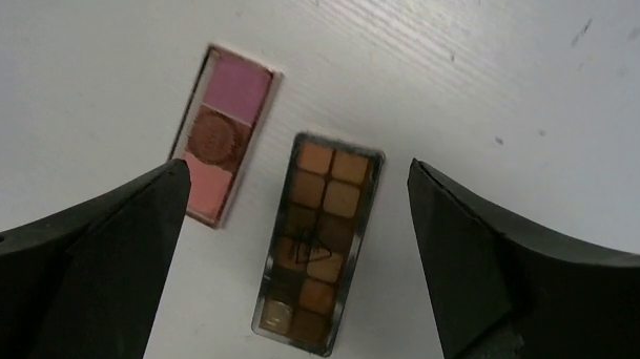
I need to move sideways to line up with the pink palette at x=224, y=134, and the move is 4.9 cm to the left.
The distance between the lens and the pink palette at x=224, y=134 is 24.6 cm.
